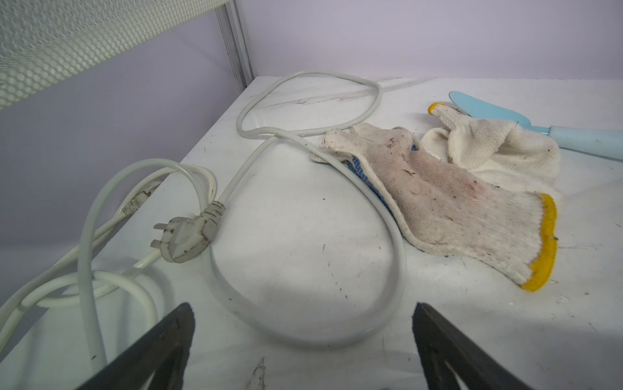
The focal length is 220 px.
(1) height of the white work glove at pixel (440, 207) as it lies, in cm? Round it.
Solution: 4 centimetres
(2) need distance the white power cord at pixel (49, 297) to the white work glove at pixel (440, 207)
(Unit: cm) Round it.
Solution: 32 centimetres
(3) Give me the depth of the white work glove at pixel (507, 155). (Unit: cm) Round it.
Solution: 20 centimetres
